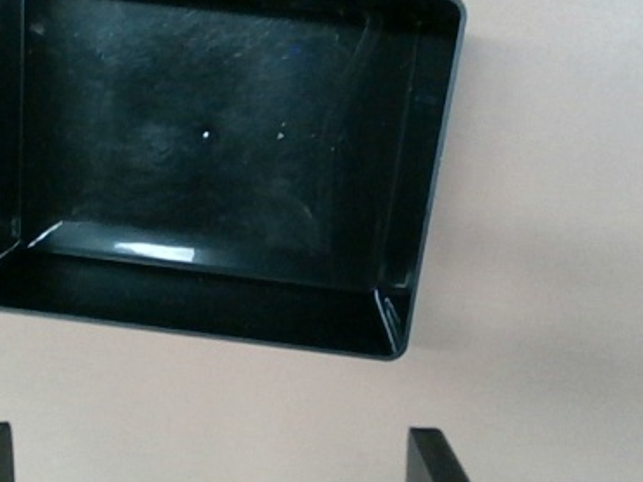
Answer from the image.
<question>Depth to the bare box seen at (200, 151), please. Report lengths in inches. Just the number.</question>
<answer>20.4</answer>
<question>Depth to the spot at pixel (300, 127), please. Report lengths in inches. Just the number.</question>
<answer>20.2</answer>
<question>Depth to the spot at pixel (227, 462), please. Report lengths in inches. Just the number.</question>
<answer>23.7</answer>
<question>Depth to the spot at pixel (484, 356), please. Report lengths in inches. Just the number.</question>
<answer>22.6</answer>
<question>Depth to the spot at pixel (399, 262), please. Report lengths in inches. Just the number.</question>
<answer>20.6</answer>
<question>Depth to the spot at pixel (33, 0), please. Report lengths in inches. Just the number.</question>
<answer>18.8</answer>
